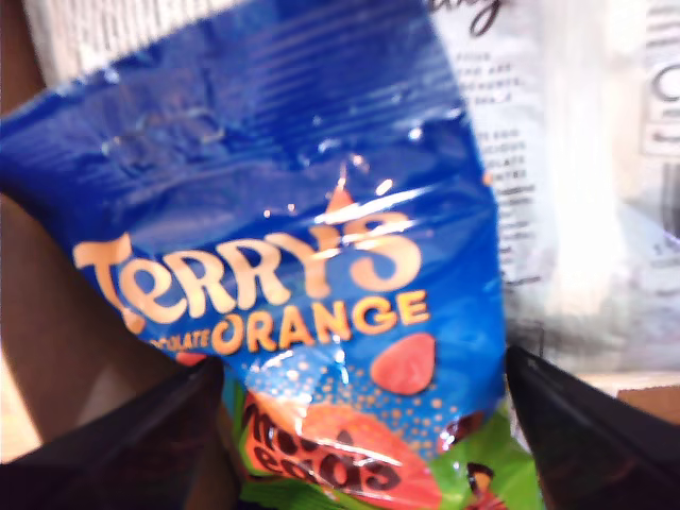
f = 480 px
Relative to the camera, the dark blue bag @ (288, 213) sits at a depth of 9.9 cm.
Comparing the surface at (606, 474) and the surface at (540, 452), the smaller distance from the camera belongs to the surface at (606, 474).
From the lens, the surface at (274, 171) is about 9.7 cm away.
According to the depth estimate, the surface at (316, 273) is 10.3 cm from the camera.
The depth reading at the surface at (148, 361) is 14.6 cm.
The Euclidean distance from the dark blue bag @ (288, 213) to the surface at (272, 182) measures 0.7 cm.
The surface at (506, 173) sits 11.3 cm from the camera.
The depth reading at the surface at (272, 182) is 9.8 cm.
